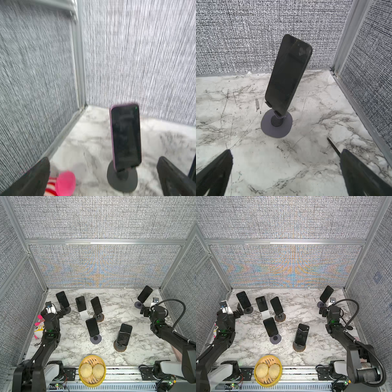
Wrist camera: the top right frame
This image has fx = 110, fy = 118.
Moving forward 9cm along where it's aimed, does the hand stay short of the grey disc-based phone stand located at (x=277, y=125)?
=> yes
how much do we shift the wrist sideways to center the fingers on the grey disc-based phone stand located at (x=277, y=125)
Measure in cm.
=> left: 2.0cm
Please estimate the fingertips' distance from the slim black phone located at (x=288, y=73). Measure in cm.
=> 14.5cm
